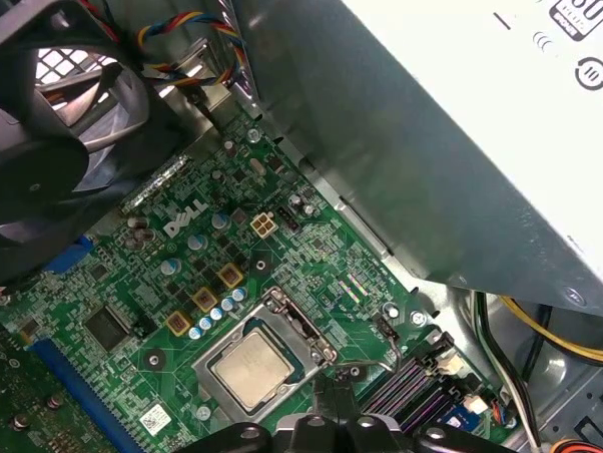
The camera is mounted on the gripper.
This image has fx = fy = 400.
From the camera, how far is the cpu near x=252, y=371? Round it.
8 in
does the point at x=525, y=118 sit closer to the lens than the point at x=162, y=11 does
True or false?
true
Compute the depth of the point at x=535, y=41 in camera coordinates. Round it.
3 in
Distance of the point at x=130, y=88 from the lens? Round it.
6 in
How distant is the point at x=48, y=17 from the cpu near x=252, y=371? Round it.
7 in
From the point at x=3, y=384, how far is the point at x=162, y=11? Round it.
7 in
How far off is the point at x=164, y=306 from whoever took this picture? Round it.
8 in
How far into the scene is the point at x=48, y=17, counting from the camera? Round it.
3 in
